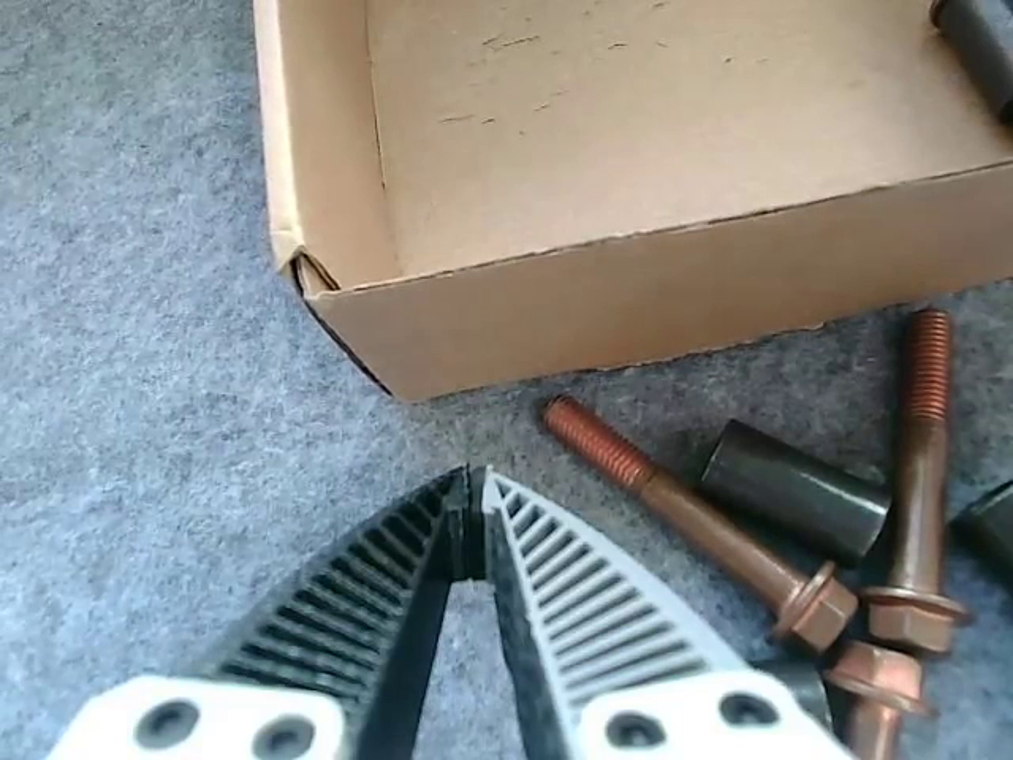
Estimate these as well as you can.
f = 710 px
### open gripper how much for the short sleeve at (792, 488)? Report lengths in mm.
approximately 15 millimetres

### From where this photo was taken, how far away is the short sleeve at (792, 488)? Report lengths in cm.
approximately 13.7 centimetres

